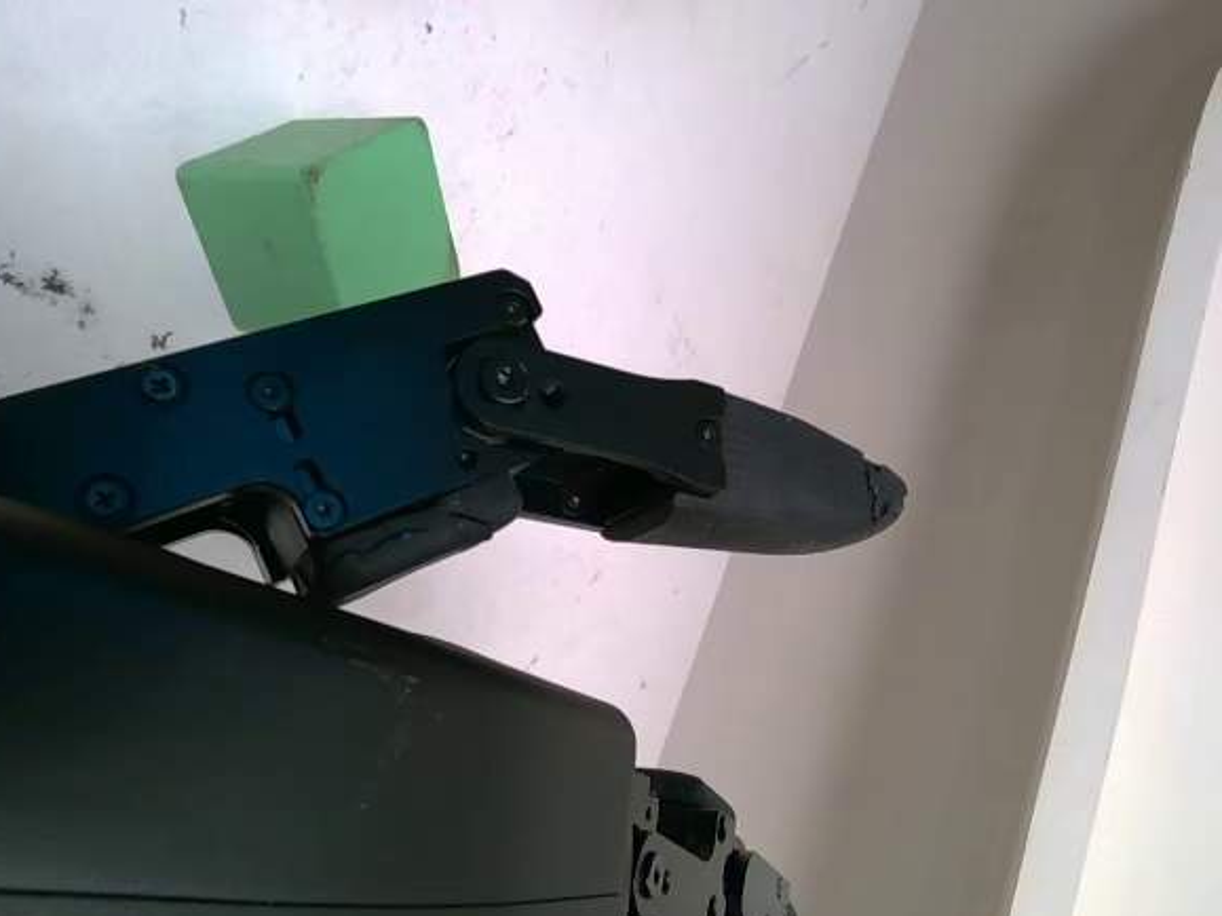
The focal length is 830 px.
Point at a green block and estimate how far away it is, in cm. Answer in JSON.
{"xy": [321, 214], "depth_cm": 19.9}
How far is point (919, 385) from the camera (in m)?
0.895
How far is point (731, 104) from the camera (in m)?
0.509
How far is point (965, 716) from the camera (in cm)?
73.9
